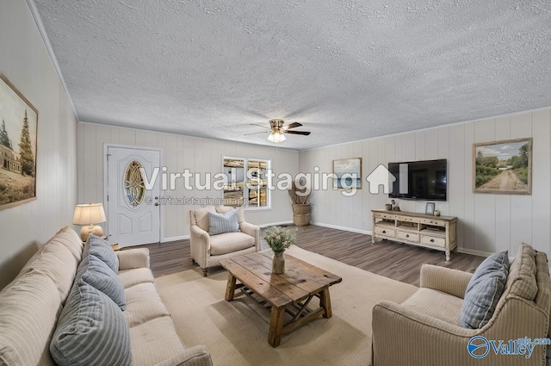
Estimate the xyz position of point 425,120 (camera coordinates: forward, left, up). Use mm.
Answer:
(3896, -2569, 1075)

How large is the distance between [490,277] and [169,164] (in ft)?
16.6

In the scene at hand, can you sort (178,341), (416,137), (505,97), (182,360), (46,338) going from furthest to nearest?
(416,137), (505,97), (178,341), (182,360), (46,338)

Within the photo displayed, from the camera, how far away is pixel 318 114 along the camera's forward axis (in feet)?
11.6

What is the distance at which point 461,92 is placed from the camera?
270 centimetres

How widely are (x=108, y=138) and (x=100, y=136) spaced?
0.38ft

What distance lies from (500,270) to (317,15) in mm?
1924

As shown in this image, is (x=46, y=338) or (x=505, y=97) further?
(x=505, y=97)

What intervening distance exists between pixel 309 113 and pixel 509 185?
3.38 metres

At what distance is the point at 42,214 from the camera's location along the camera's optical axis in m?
1.72

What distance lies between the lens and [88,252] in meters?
1.67

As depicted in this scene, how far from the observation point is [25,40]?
1330 millimetres

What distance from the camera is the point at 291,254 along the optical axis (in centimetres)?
407

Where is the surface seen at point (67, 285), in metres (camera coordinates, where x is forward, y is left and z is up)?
(1.23, 1.12, -0.55)

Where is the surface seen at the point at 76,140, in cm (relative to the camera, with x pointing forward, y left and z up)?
(373, 326, 69)

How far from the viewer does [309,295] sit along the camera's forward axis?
194cm

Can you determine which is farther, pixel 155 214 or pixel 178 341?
pixel 155 214

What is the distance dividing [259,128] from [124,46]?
281 cm

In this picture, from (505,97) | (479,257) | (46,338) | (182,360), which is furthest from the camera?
(479,257)

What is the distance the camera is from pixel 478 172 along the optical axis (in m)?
3.91

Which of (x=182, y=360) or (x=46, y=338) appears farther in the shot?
(x=182, y=360)

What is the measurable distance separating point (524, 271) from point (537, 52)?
1848 mm

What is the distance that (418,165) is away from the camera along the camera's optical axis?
179 inches
